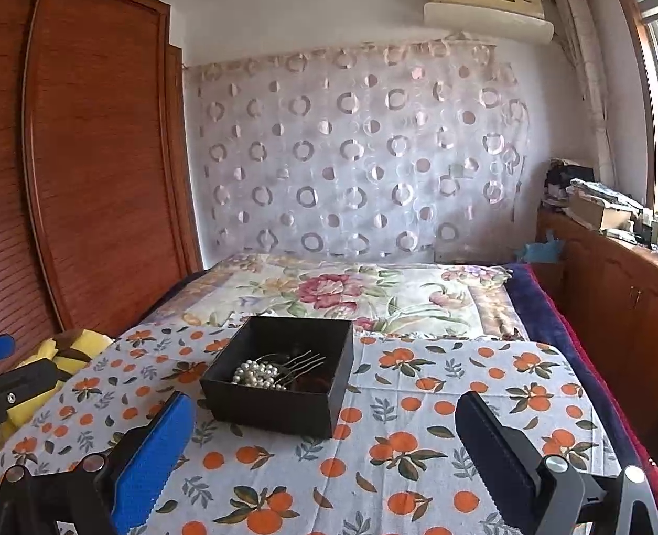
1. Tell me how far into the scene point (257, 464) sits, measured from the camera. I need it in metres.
Roughly 0.236 metres.
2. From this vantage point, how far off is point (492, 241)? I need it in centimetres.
Roughly 198.2 centimetres.
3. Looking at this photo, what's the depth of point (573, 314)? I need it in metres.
Roughly 1.386 metres.
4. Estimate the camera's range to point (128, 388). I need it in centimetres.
Roughly 33.4 centimetres.
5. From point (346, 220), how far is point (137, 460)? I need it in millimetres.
Roughly 2148 millimetres.
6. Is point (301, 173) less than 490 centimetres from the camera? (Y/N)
Y.
